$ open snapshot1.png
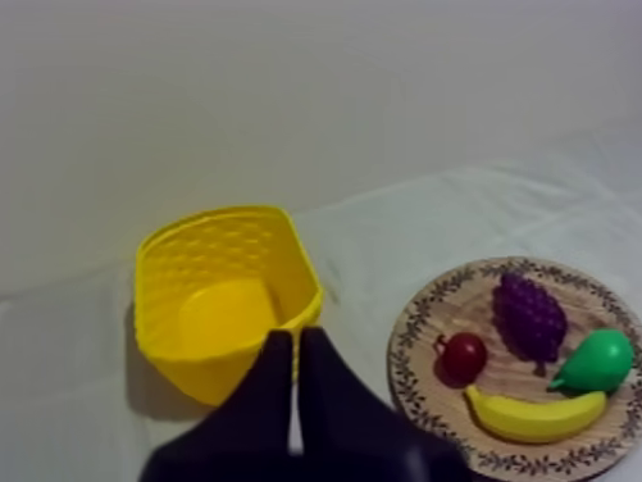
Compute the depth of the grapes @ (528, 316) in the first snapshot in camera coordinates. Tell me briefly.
511mm.
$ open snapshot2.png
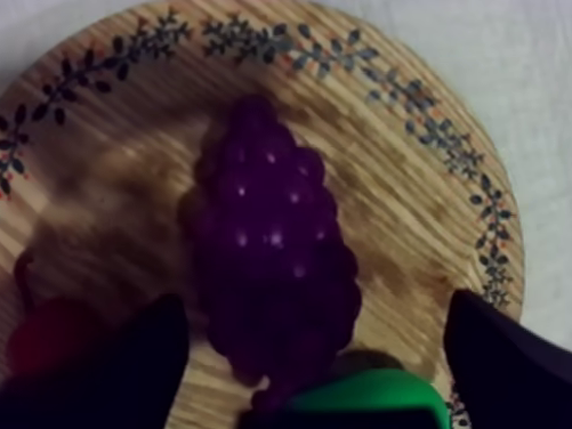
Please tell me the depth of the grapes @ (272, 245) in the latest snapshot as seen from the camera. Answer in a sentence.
It's 160mm away.
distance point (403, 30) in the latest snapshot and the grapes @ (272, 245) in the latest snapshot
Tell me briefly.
About 135mm.
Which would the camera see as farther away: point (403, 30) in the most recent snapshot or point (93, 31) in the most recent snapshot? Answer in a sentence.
My answer is point (403, 30) in the most recent snapshot.
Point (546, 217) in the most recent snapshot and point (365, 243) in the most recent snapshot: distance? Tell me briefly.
Around 126mm.
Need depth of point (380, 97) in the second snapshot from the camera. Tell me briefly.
202mm, roughly.
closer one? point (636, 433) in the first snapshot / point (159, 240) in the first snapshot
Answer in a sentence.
That would be point (636, 433) in the first snapshot.
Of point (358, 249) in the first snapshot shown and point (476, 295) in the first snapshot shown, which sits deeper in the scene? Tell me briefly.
Probably point (358, 249) in the first snapshot shown.
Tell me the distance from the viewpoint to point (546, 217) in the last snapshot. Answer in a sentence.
The camera is 242mm from point (546, 217) in the last snapshot.
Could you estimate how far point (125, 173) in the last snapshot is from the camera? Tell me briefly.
Depth: 192mm.
